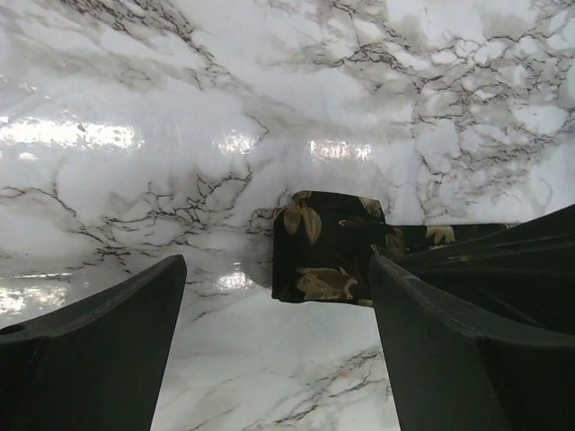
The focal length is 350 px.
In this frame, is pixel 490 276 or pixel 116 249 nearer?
pixel 490 276

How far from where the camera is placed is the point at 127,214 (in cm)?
17.5

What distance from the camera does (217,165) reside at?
0.627 ft

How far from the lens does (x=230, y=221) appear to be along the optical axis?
0.648ft

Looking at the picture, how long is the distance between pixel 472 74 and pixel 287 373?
9.94 inches

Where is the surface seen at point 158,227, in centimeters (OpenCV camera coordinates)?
(-6.8, 0.4, 18.2)

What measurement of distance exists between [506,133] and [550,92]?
0.217 feet

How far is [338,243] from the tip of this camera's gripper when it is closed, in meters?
0.044

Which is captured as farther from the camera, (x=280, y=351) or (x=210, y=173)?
(x=280, y=351)

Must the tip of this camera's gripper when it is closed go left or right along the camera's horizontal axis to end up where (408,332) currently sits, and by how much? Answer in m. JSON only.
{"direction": "right", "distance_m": 0.041}

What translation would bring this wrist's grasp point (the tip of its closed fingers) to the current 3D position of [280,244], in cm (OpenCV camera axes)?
(0.2, -0.6, 3.8)

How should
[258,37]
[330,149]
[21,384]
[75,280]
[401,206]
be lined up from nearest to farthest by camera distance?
[21,384] < [75,280] < [258,37] < [330,149] < [401,206]

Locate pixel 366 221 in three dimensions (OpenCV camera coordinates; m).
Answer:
(0.041, 0.001, 0.189)

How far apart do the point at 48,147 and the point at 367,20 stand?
19.3 centimetres

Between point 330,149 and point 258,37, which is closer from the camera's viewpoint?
point 258,37

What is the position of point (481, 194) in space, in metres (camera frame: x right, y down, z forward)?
(0.154, -0.020, 0.281)

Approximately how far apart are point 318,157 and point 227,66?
7.3 centimetres

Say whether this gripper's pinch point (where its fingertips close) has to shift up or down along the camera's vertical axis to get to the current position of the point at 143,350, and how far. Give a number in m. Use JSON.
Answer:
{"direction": "down", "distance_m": 0.022}

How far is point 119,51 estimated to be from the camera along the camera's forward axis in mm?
165

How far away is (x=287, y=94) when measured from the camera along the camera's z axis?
0.666ft

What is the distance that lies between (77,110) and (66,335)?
127mm

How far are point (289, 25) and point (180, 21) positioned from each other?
0.061 metres

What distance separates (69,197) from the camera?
6.45 inches

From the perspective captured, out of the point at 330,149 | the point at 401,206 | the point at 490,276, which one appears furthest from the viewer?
the point at 401,206

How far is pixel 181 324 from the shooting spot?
19.3 centimetres

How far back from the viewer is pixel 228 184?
0.195 meters

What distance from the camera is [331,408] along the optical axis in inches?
9.60
